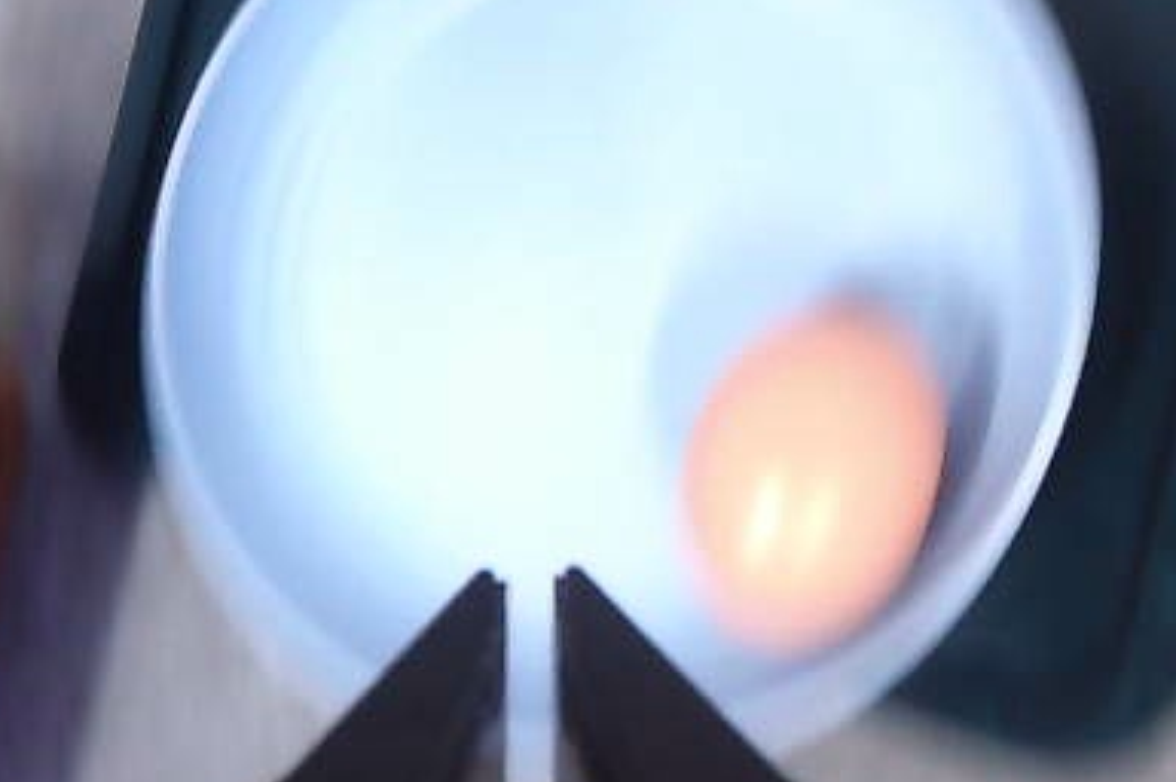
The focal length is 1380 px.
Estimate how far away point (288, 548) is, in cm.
29.6
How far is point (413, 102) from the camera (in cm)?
31.1
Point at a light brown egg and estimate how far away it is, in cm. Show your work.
Pixel: (820, 435)
Edge pixels: (768, 649), (853, 308)
Size in the image = √((853 - 768)² + (649 - 308)²) = 351 px
Actual size ≈ 6.2 cm
Distance from the camera = focal length · actual size / size in the image = 1380 · 6.2 / 351 = 24.4 cm
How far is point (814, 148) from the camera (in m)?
0.272
